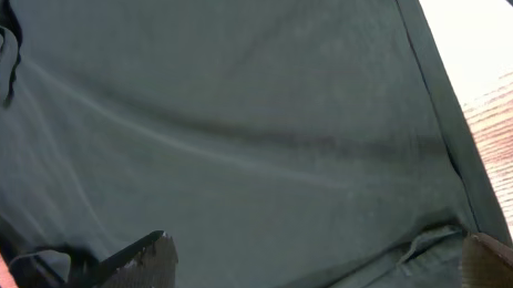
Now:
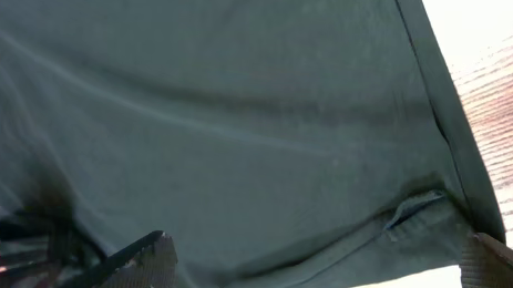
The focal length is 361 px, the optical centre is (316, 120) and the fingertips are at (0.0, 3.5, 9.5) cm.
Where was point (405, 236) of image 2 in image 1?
[419, 270]
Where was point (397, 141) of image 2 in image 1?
[411, 176]
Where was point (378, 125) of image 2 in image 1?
[392, 161]
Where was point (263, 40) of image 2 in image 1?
[281, 77]
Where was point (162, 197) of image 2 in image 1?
[179, 225]
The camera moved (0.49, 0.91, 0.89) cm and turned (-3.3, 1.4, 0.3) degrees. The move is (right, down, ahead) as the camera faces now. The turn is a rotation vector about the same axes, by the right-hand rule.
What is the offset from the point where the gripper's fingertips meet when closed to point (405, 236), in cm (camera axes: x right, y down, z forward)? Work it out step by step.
In image 1: (419, 270)
Lens distortion: small
Corrected for the turn = (419, 270) rotated by (3.3, -1.4, -0.3) degrees = (408, 245)
Disparity in y = 245 - 236 = 9 px, too small to triangulate
Depth ≈ 22.9 cm
Right of the camera = (x - centre x) · depth / focal length = (405 - 316) · 22.9 / 361 = 5.6 cm
Down from the camera = (y - centre y) · depth / focal length = (236 - 120) · 22.9 / 361 = 7.4 cm
From the fingertips = (right, down, depth) - fingertips = (5.6, 7.4, 22.9) - (0.0, 3.5, 9.5) = (5.6, 3.9, 13.4) cm
Between the fingers? no
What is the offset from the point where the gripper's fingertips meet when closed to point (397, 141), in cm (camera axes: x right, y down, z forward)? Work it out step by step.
In image 1: (411, 176)
Lens distortion: small
Corrected for the turn = (411, 176) rotated by (3.3, -1.4, -0.3) degrees = (401, 154)
Disparity in y = 154 - 141 = 13 px
Pixels from centre = 154 - 120 = 34 px
Depth = (focal length · move down - pixels from centre · move ahead) / disparity = (361 · 0.91 - 34 · 0.89) / 13 = (328.51 - 30.26) / 13 = 298.25 / 13 = 22.9 cm
Right of the camera = (x - centre x) · depth / focal length = (397 - 316) · 22.9 / 361 = 5.1 cm
Down from the camera = (y - centre y) · depth / focal length = (141 - 120) · 22.9 / 361 = 1.3 cm
From the fingertips = (right, down, depth) - fingertips = (5.1, 1.3, 22.9) - (0.0, 3.5, 9.5) = (5.1, -2.2, 13.4) cm
Between the fingers? no
